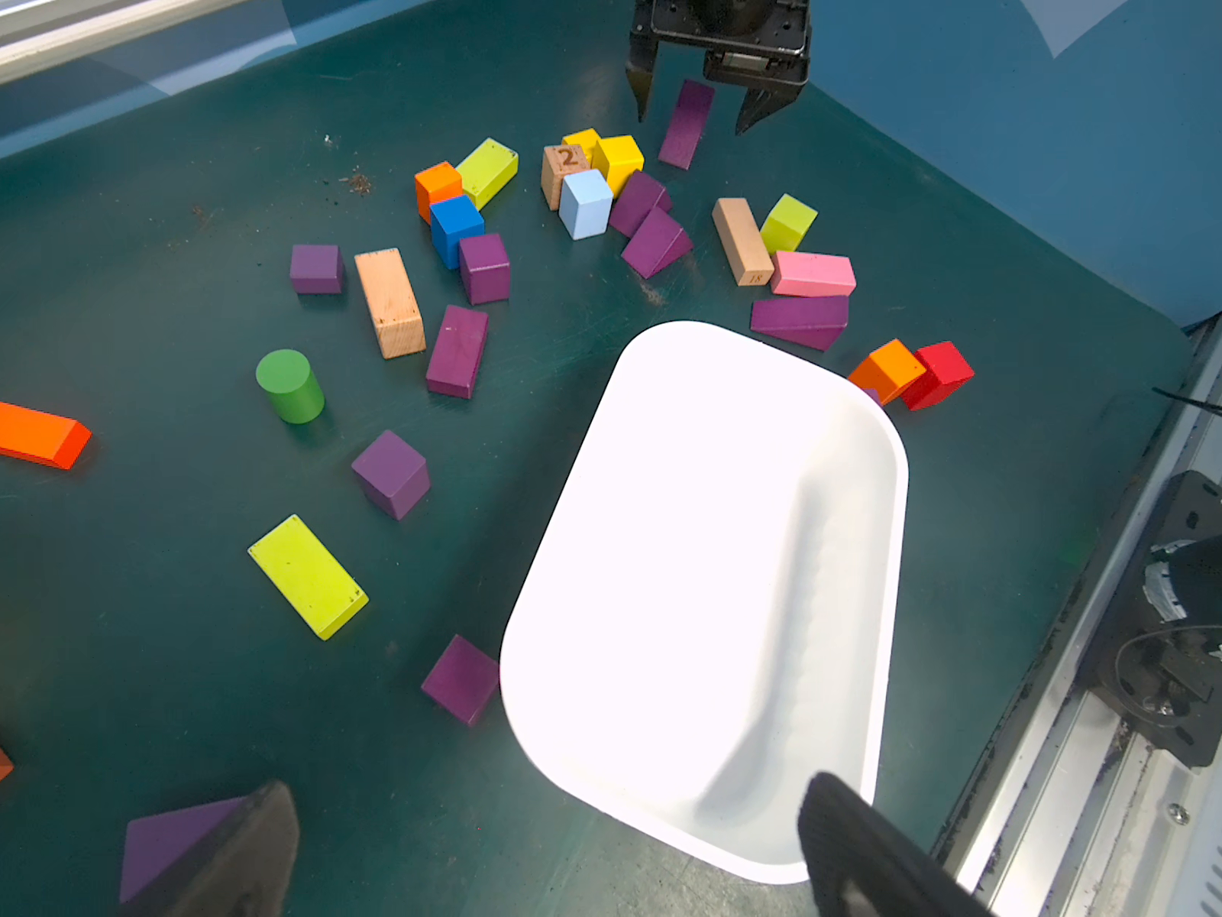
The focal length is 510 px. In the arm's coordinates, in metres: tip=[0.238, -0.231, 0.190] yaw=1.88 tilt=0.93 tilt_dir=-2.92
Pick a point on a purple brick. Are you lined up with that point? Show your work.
Purple brick: pixel (455, 361)
Going straight down, the gripper lands at: (506, 773)
Gap right in the image ~ -0.041 m
Gap up in the image ~ 0.218 m
Image right, in the arm's axes = (cos(yaw), sin(yaw)) = (cos(1.88), sin(1.88)) = (-0.304, 0.953)
Image up, in the arm's axes = (-sin(yaw), cos(yaw)) = (-0.953, -0.304)
Move = gap right * image right + gap up * image up = -0.041 * (-0.304, 0.953) + 0.218 * (-0.953, -0.304) = (-0.195, -0.105) m
Goal = tip + move = (0.238, -0.231) + (-0.195, -0.105) = (0.043, -0.336) m
Length of the move = sqrt((-0.195)**2 + (-0.105)**2) = 0.221 m
Lined up (within 0.02 m)? 0.221 >= 0.02, so no
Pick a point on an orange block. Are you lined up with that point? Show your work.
Orange block: pixel (27, 434)
Going straight down, the gripper lands at: (506, 773)
Gap right in the image ~ -0.266 m
Gap up in the image ~ 0.155 m
Image right, in the arm's axes = (cos(yaw), sin(yaw)) = (cos(1.88), sin(1.88)) = (-0.304, 0.953)
Image up, in the arm's axes = (-sin(yaw), cos(yaw)) = (-0.953, -0.304)
Move = gap right * image right + gap up * image up = -0.266 * (-0.304, 0.953) + 0.155 * (-0.953, -0.304) = (-0.067, -0.301) m
Goal = tip + move = (0.238, -0.231) + (-0.067, -0.301) = (0.171, -0.532) m
Length of the move = sqrt((-0.067)**2 + (-0.301)**2) = 0.308 m
Lined up (within 0.02 m)? 0.308 >= 0.02, so no
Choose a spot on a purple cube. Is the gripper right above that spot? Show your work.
Purple cube: pixel (460, 682)
Going straight down, the gripper lands at: (506, 773)
Gap right in the image ~ -0.024 m
Gap up in the image ~ 0.036 m
Image right, in the arm's axes = (cos(yaw), sin(yaw)) = (cos(1.88), sin(1.88)) = (-0.304, 0.953)
Image up, in the arm's axes = (-sin(yaw), cos(yaw)) = (-0.953, -0.304)
Move = gap right * image right + gap up * image up = -0.024 * (-0.304, 0.953) + 0.036 * (-0.953, -0.304) = (-0.027, -0.034) m
Goal = tip + move = (0.238, -0.231) + (-0.027, -0.034) = (0.211, -0.265) m
Length of the move = sqrt((-0.027)**2 + (-0.034)**2) = 0.043 m
Lined up (within 0.02 m)? 0.043 >= 0.02, so no
